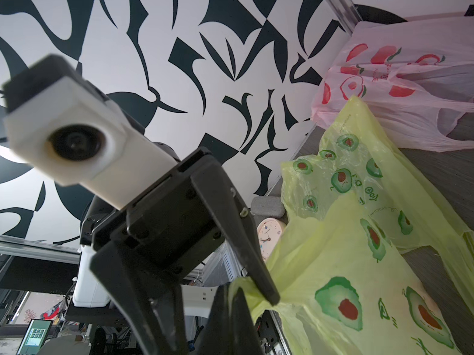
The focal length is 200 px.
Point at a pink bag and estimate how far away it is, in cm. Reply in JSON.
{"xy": [418, 68], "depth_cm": 42.6}
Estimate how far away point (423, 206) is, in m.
0.35
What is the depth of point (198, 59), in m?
0.53
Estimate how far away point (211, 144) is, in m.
0.65
